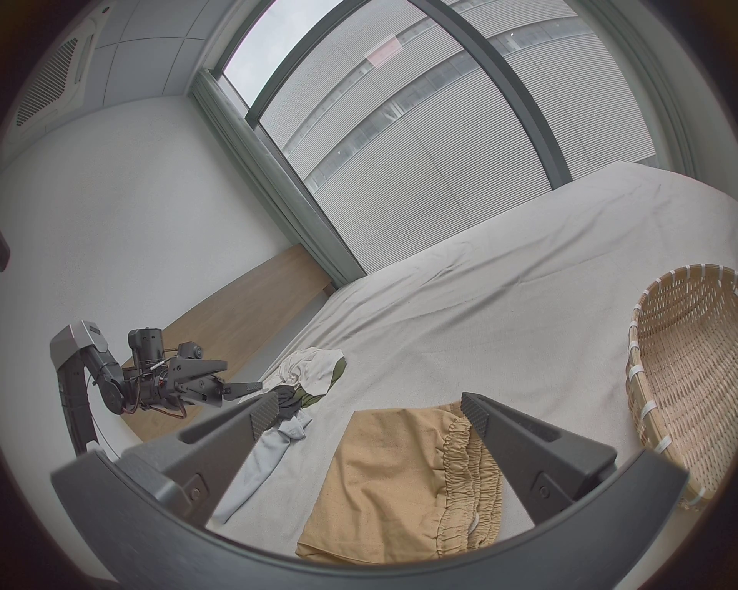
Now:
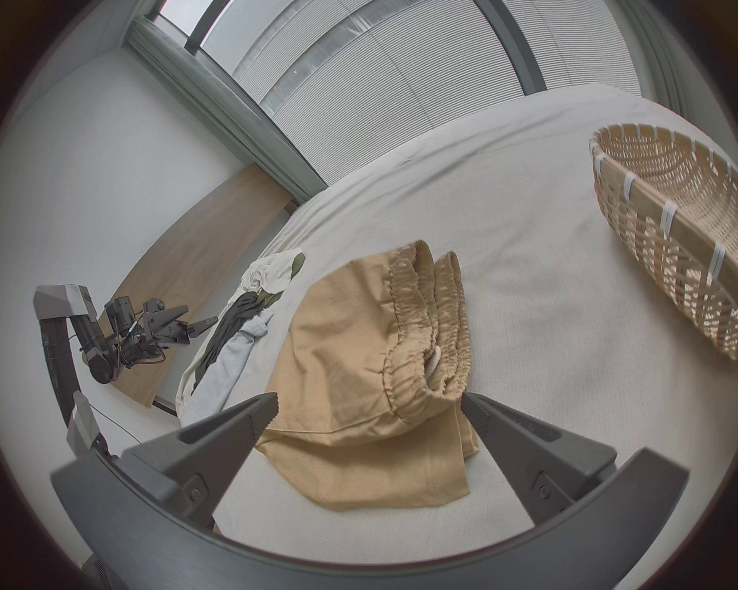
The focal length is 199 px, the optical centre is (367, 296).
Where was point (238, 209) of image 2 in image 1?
[280, 287]
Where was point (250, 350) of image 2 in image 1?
[285, 450]
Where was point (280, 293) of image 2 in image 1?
[319, 396]
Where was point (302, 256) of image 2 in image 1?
[343, 361]
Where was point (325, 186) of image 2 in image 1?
[364, 273]
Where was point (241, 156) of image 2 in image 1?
[288, 234]
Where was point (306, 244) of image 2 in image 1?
[347, 346]
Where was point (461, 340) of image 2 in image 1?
[495, 508]
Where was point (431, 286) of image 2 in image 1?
[478, 461]
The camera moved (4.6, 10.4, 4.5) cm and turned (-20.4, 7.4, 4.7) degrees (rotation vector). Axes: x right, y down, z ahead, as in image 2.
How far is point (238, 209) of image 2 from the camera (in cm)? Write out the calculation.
Match in image 1: (280, 287)
Lens distortion: too large to triangulate
Depth ≈ 99.4 cm
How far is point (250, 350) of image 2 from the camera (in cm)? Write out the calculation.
Match in image 1: (285, 450)
Lens distortion: too large to triangulate
Depth ≈ 40.4 cm
